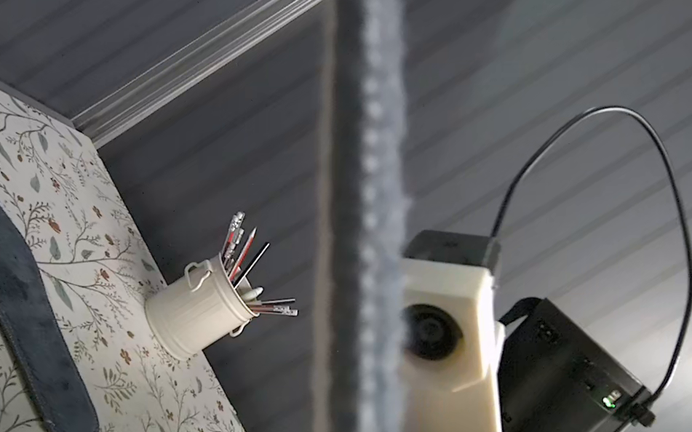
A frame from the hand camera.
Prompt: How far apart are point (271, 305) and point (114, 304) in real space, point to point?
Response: ~18.6 cm

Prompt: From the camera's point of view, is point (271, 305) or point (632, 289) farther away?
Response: Point (632, 289)

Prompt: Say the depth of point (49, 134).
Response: ~61.9 cm

